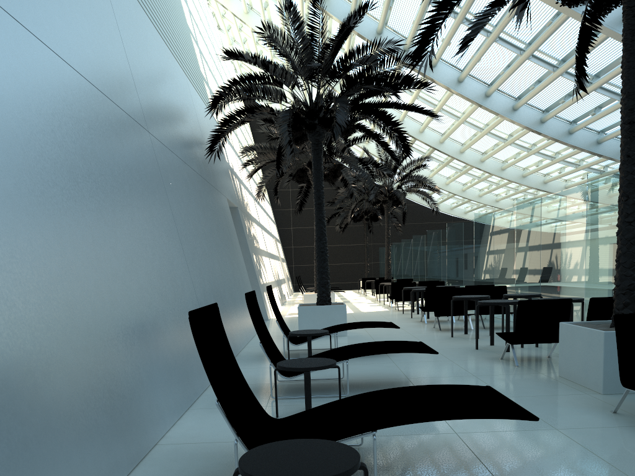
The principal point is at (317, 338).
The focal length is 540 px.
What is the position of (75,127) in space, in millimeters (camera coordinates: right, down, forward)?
(-1991, -1738, 4446)

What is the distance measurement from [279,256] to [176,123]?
2188 centimetres

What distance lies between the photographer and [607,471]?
3.49m

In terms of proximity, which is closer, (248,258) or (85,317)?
(85,317)

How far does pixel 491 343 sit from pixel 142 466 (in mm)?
6704

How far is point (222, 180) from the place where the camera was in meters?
13.2

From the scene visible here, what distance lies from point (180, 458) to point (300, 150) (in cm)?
1355

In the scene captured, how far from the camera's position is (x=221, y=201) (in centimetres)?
1211

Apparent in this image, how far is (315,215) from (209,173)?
2.38m

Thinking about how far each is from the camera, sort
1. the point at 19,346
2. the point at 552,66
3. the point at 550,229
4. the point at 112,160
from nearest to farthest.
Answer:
the point at 19,346, the point at 112,160, the point at 550,229, the point at 552,66

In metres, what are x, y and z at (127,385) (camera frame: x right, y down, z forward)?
(-1.45, 0.36, 4.12)

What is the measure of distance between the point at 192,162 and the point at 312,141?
2805 millimetres

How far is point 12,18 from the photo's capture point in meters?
3.79

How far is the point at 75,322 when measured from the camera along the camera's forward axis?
3.54 m

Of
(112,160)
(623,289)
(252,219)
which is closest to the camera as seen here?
(112,160)

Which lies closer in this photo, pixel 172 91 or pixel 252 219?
pixel 172 91

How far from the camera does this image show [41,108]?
3.88 meters

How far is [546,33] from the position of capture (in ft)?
40.7

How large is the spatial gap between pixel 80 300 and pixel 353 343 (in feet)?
22.2

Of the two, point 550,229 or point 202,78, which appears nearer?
point 550,229

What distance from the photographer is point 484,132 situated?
64.6ft

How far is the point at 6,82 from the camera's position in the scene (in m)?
3.46

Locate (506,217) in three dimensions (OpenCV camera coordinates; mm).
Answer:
(4464, -2846, 12741)
